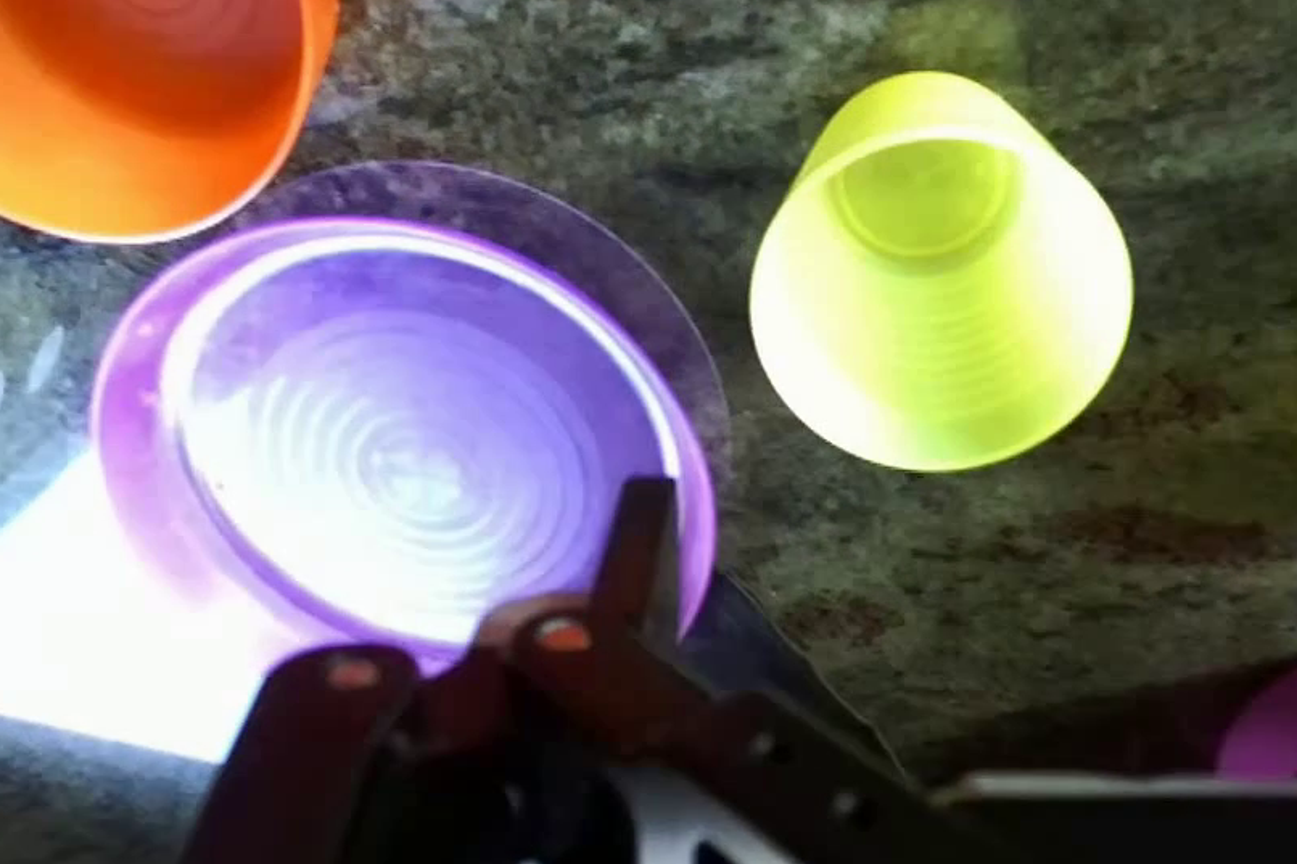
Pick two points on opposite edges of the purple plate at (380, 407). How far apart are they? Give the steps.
True span ≈ 18.1 cm
Opposite edges: (100, 370), (711, 512)
Apparent span = √((711 - 100)² + (512 - 370)²) = 627 px
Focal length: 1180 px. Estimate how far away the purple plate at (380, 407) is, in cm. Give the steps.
Distance = focal length × true span / apparent span = 1180 × 18.1 / 627 = 34.1 cm
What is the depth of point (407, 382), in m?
0.354
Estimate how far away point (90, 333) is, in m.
0.359
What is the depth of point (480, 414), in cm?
35.7
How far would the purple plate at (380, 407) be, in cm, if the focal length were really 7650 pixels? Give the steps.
Distance = focal length × true span / apparent span = 7650 × 18.1 / 627 = 220.8 cm
